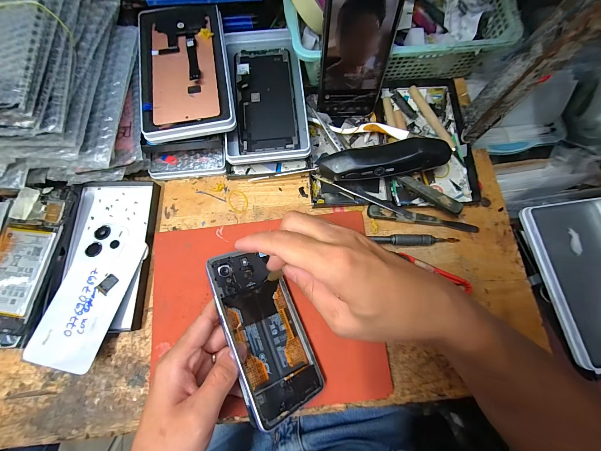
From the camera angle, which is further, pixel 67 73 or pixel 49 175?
pixel 49 175

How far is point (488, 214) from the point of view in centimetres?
31.5

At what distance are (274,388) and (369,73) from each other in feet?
1.16

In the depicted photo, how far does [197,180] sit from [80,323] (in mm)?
204

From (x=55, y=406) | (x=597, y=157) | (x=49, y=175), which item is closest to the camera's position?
(x=55, y=406)

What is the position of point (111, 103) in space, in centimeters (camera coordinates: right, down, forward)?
(-21.0, -13.5, 28.2)

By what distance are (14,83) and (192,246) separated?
0.20 m

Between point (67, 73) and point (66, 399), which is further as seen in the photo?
point (66, 399)

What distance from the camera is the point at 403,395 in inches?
10.50

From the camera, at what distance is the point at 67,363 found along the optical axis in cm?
25.7

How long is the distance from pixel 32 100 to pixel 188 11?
20.6 cm

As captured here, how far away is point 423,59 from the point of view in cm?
31.2

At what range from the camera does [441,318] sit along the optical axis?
0.17m

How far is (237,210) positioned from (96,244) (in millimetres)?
172

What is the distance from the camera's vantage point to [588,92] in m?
0.42

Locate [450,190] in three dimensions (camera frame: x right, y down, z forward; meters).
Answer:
(0.190, -0.044, 0.321)

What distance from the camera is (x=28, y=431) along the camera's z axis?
0.857ft

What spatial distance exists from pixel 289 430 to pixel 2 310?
15.12 inches

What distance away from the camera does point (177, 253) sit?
305 mm

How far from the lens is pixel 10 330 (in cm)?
26.6

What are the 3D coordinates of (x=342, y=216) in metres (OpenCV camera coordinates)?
(0.053, -0.012, 0.320)

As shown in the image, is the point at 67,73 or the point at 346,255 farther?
the point at 67,73

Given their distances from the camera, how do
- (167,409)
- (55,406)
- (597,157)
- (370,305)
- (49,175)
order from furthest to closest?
1. (597,157)
2. (49,175)
3. (55,406)
4. (167,409)
5. (370,305)
